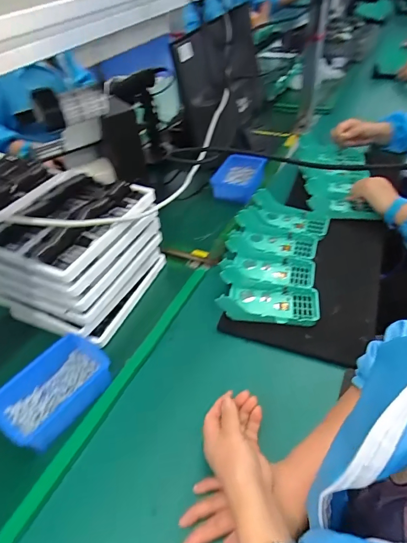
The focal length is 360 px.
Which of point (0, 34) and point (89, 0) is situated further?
point (89, 0)

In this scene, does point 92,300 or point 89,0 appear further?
point 92,300

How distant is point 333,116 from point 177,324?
102.5 centimetres

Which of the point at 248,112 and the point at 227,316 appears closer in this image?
the point at 227,316

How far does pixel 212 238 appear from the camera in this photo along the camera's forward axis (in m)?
0.763

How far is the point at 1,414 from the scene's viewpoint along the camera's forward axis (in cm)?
49.6

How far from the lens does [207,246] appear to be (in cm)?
75.2

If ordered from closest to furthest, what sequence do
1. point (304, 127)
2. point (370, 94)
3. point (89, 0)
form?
1. point (89, 0)
2. point (304, 127)
3. point (370, 94)

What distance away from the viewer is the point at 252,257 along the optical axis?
0.721 metres

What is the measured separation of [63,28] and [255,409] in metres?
0.461

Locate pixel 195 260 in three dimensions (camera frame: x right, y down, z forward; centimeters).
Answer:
(-1.6, -2.3, 73.9)

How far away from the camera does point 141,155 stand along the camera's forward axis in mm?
1036

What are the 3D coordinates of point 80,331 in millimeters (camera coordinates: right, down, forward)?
(-191, 92, 556)

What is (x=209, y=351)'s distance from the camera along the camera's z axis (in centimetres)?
60.2

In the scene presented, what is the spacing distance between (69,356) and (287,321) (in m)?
0.360

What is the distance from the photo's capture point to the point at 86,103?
2.133ft

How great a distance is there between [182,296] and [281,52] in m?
1.652

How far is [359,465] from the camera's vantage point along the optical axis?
0.235 m

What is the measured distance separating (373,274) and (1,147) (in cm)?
113.5

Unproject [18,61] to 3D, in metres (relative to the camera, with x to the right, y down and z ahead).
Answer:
(-0.163, -0.185, 0.315)

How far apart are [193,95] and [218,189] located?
0.389 meters

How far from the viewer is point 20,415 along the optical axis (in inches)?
19.90

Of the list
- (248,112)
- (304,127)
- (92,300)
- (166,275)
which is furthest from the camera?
(304,127)
